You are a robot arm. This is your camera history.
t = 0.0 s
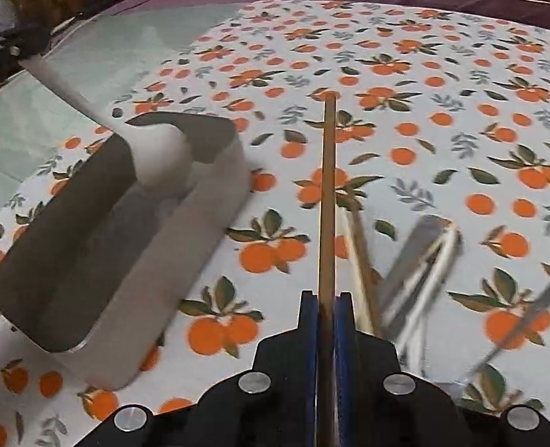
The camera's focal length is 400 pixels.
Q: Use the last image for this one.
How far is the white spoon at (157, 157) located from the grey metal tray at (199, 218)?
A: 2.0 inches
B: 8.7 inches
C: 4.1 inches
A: A
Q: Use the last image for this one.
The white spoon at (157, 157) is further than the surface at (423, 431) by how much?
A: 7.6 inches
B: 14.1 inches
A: A
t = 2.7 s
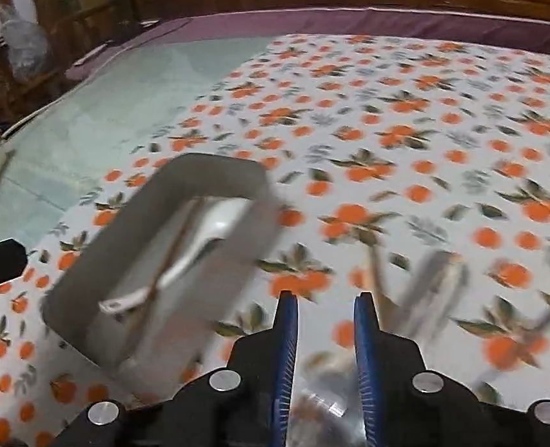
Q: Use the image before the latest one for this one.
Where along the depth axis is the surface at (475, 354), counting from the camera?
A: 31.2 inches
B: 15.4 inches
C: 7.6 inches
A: C
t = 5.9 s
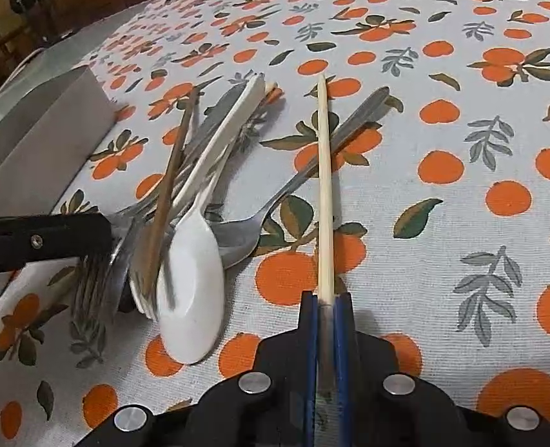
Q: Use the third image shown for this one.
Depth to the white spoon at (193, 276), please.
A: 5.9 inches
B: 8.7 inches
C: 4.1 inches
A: A
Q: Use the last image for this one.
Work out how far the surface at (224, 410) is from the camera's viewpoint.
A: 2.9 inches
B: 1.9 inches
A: A
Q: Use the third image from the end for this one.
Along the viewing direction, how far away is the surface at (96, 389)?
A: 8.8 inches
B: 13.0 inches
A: A
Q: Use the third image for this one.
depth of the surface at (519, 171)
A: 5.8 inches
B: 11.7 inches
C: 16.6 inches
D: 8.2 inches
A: A
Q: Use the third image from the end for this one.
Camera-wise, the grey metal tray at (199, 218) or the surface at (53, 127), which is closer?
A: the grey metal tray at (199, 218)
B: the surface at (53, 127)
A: A
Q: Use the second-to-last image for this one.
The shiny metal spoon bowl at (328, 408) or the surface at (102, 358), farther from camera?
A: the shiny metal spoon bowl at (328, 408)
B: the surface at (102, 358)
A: B
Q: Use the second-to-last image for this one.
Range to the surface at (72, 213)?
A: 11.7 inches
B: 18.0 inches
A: B
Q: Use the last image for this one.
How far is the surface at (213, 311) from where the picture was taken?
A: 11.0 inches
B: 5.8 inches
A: B
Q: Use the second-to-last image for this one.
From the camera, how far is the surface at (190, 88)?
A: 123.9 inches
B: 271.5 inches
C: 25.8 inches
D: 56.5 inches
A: C
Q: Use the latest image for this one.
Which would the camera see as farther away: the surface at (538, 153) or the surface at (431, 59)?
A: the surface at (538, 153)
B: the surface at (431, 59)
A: B
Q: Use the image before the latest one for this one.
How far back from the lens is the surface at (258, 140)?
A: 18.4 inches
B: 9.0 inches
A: A
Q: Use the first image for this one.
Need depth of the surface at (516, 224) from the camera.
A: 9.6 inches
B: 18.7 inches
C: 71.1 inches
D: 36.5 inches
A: A
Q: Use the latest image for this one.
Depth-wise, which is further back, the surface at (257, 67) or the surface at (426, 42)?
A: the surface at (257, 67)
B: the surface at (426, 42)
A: A
